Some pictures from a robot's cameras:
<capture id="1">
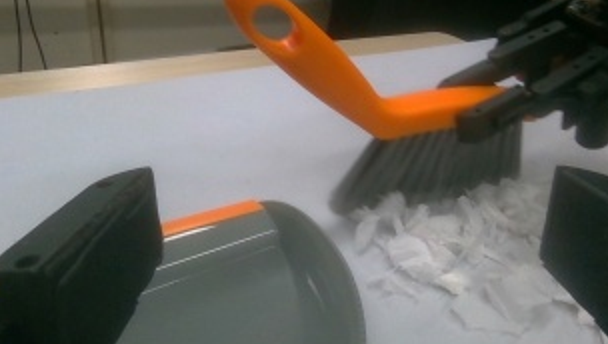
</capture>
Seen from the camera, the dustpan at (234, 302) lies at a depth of 20.0 centimeters.
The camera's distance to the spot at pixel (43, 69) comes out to 127.0 centimeters.
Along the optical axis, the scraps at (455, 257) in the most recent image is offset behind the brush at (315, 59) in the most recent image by 5.2 centimeters.
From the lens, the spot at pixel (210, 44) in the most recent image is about 163.8 centimeters away.
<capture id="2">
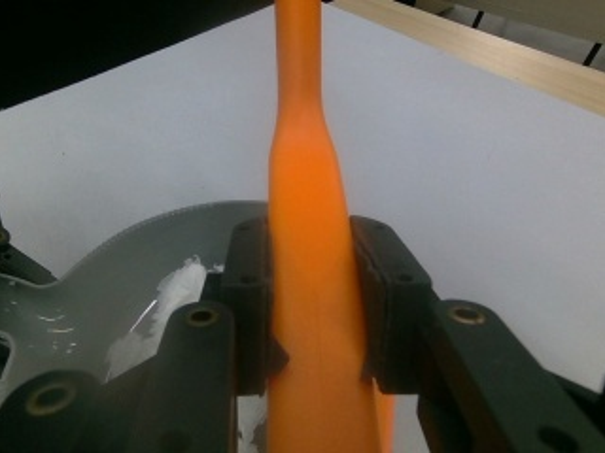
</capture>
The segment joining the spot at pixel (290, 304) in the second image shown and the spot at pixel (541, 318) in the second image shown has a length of 16.5 centimeters.
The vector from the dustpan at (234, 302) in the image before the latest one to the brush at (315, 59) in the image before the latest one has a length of 11.7 centimeters.
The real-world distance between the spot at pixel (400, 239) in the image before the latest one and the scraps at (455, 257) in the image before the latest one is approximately 3.2 centimeters.
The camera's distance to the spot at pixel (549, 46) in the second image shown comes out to 162.6 centimeters.
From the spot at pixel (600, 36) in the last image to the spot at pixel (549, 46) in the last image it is 49.6 centimeters.
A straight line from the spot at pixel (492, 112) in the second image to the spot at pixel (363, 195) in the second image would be 13.1 centimeters long.
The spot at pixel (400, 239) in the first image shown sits 25.3 centimeters from the camera.
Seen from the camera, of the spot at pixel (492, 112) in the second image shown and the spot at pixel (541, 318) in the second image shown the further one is the spot at pixel (492, 112) in the second image shown.
